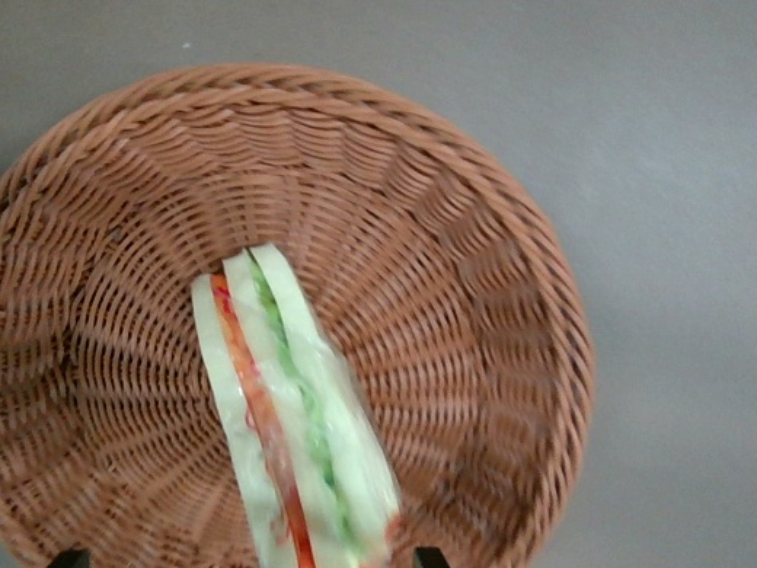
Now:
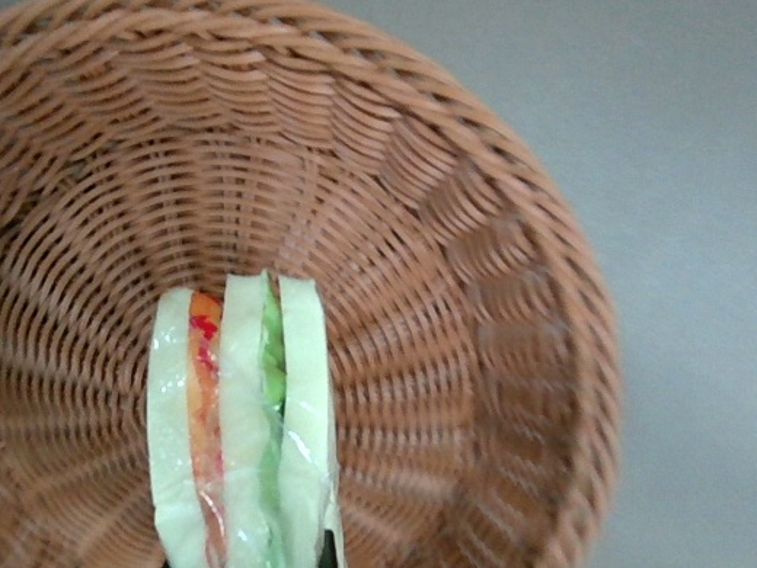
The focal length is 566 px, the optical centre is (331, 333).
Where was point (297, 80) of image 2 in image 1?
[262, 120]
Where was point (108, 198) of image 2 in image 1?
[145, 249]
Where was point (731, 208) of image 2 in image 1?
[634, 115]
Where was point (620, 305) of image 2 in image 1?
[569, 217]
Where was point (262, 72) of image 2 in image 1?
[235, 121]
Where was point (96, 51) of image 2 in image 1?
[113, 143]
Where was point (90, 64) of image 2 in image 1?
[111, 154]
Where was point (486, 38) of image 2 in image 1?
[398, 42]
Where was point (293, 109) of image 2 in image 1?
[265, 142]
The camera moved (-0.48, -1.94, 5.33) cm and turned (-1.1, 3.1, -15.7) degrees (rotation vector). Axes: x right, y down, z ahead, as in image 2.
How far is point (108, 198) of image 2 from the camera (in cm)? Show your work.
Match in image 1: (145, 249)
Lens distortion: small
Without the rotation = (145, 249) rotated by (1.1, -3.1, 15.7) degrees = (142, 184)
Parallax in x = 142 - 108 = 34 px
Pixels from centre = 142 - 331 = -189 px
Depth = (focal length * move right - pixels from centre * move ahead) / parallax = (566 * (-0.48) - (-189) * 5.33) / 34 = (-271.68 - (-1007.37)) / 34 = 735.69 / 34 = 21.6 cm
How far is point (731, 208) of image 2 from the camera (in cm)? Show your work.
Match in image 1: (634, 115)
Lens distortion: small
Without the rotation = (634, 115) rotated by (1.1, -3.1, 15.7) degrees = (645, 193)
Parallax in x = 645 - 731 = -86 px
Pixels from centre = 645 - 331 = 314 px
Depth = (focal length * move right - pixels from centre * move ahead) / parallax = (566 * (-0.48) - 314 * 5.33) / (-86) = (-271.68 - 1673.62) / (-86) = -1945.3 / (-86) = 22.6 cm
